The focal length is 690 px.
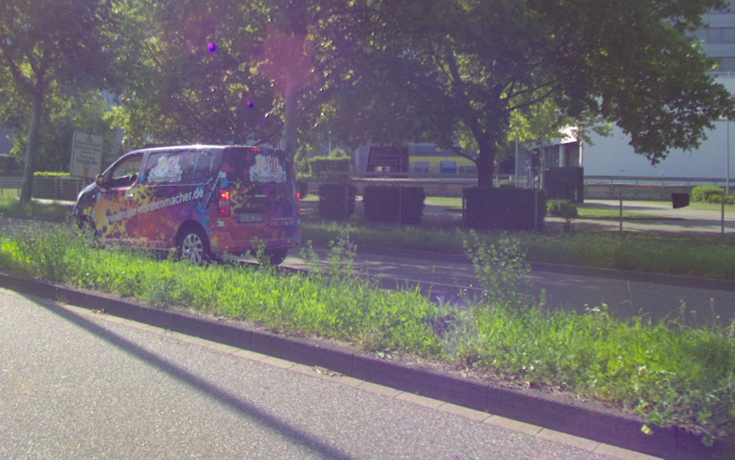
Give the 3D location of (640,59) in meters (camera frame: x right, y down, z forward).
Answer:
(7.68, -4.72, 20.12)

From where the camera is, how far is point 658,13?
22.2m

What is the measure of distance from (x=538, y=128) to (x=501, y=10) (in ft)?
65.2

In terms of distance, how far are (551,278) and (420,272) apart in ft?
6.68

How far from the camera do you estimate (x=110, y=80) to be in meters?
26.2

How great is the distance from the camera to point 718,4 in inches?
910

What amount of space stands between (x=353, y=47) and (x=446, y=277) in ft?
37.4

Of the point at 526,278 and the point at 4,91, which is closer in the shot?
the point at 526,278

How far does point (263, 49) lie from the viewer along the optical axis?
20.7 meters

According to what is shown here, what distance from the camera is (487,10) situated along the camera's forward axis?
17620 millimetres

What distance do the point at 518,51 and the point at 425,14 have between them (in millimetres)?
3012

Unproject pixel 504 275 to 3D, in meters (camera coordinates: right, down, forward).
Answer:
(2.19, 0.69, 11.62)

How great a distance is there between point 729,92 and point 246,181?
1899 centimetres

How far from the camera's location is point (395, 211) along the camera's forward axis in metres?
25.5

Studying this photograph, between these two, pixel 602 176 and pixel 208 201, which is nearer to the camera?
pixel 208 201

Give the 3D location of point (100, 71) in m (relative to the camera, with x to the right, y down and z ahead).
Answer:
(-9.91, -5.68, 24.14)

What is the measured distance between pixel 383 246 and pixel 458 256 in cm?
188

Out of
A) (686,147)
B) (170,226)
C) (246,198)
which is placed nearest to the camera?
(246,198)

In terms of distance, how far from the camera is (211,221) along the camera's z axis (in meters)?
9.80

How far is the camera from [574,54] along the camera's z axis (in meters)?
20.6

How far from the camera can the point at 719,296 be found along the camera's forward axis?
33.4ft

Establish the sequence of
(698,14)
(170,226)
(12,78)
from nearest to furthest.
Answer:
(170,226) < (698,14) < (12,78)

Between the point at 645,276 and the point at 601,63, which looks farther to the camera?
the point at 601,63
